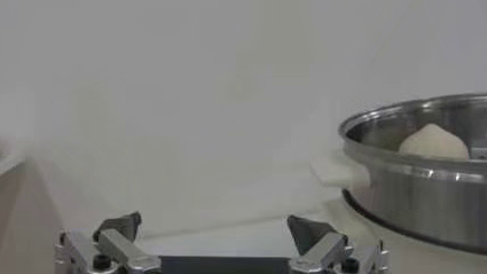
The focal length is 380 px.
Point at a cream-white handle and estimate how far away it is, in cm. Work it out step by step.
Location: (340, 173)
Edge pixels: (312, 170), (367, 170)
Apparent size = 367 - 312 = 55 px
Physical size ~ 5.3 cm
Distance from the camera = focal length * physical size / apparent size = 380 * 5.3 / 55 = 36.6 cm
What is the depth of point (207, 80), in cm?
67.8
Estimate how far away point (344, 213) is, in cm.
41.4
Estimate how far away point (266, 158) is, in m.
0.707
